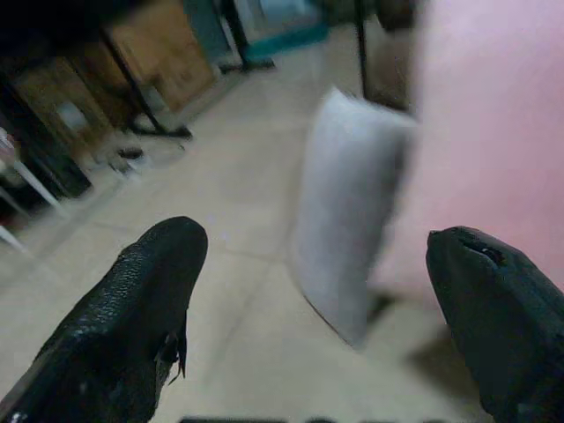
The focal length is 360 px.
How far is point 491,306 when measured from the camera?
7.5 centimetres

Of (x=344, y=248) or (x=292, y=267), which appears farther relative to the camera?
(x=292, y=267)

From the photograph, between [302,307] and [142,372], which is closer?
[142,372]

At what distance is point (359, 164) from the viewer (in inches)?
20.66

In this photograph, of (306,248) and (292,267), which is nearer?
(306,248)

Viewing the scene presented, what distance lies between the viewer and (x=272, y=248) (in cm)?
87.8

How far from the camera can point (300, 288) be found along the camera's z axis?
77.6 cm

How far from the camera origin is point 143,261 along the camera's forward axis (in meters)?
0.071

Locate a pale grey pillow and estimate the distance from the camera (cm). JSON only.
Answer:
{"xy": [348, 221], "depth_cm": 56.3}

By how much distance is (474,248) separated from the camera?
0.262 ft

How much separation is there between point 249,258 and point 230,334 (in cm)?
19.4

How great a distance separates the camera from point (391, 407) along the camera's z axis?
557mm

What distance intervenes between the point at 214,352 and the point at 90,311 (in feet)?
2.347

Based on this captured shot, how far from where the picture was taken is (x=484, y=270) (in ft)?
0.251

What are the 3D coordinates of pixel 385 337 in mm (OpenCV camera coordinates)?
(176, 225, 639)

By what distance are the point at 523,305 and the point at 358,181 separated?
474mm

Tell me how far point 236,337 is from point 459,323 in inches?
27.43

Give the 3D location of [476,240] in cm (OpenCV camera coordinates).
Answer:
(4.3, 0.6, 8.1)
